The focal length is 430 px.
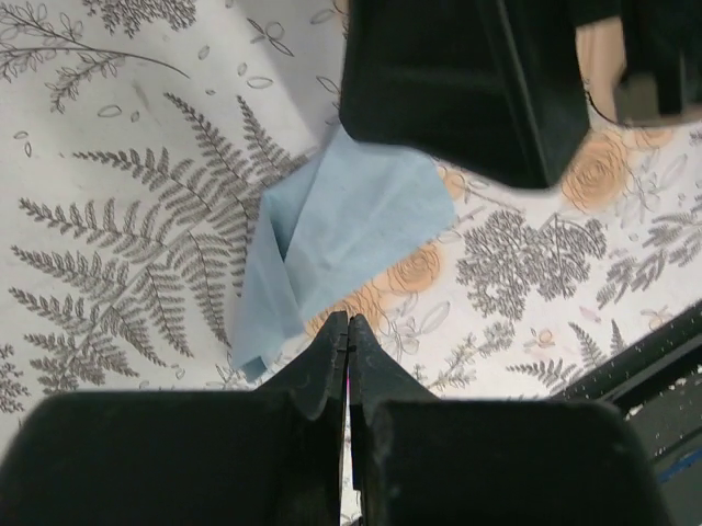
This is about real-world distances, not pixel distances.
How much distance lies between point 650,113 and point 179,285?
0.577 ft

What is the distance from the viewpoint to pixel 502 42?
2.62 inches

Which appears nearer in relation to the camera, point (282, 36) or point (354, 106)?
point (354, 106)

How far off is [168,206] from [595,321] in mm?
230

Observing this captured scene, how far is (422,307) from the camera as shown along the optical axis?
0.707 feet

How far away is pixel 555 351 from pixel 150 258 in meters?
0.215

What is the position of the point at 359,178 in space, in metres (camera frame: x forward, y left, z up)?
(0.193, -0.003, 0.040)

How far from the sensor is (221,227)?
18.6 centimetres

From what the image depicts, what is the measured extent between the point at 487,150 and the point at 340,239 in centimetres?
10.9

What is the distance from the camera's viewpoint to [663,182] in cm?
22.7

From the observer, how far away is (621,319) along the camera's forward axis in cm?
24.3

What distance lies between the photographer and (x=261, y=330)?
0.192 m

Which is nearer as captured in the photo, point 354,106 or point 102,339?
point 354,106

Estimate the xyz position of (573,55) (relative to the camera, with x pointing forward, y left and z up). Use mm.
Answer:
(77, -40, 38)

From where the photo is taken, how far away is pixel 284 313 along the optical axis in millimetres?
192

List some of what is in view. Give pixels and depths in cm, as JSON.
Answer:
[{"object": "cloth", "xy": [340, 236], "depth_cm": 19.8}]

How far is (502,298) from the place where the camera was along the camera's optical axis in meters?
0.224

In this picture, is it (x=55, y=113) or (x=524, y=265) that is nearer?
(x=55, y=113)
